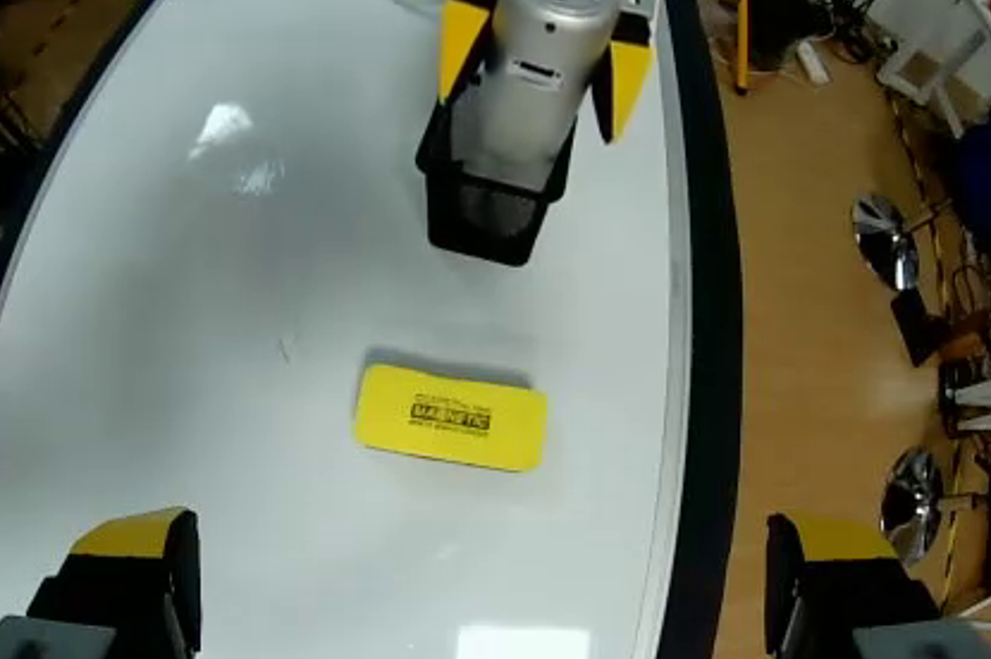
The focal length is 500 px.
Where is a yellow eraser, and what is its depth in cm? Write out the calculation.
Location: (414, 411)
Edge pixels: (359, 403), (543, 434)
Span in pixels = √((543 - 359)² + (434 - 403)²) = 187 px
True span ≈ 10.8 cm
Distance from the camera = focal length · true span / span in pixels = 500 · 10.8 / 187 = 28.9 cm
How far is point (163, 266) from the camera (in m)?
0.327
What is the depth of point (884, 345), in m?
1.226
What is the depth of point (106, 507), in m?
0.265
